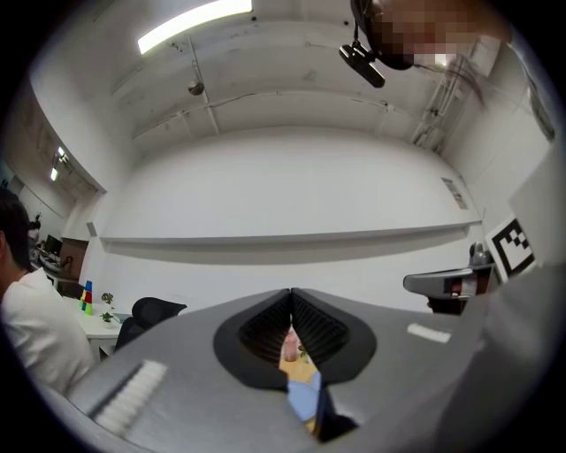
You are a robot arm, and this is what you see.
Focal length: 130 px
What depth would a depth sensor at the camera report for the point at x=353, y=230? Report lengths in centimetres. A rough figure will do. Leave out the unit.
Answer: 82
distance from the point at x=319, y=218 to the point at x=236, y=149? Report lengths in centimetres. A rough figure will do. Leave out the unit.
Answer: 123
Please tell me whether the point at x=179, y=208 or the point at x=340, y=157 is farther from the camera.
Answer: point at x=340, y=157
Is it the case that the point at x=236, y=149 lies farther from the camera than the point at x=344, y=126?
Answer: no
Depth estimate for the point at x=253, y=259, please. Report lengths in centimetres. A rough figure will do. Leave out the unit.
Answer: 90
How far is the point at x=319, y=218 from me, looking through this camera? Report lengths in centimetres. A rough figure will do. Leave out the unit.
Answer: 86
